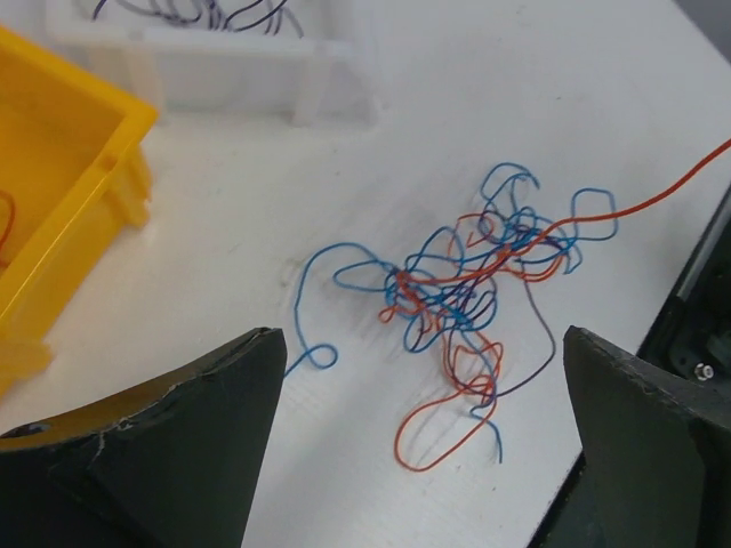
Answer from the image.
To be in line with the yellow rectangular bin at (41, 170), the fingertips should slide 208 mm to the left.
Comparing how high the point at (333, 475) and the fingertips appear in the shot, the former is lower.
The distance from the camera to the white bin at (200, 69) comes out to 264 mm.
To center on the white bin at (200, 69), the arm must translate left.
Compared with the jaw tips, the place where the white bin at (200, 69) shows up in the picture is higher.
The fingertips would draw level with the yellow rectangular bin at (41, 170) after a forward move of 133 mm.
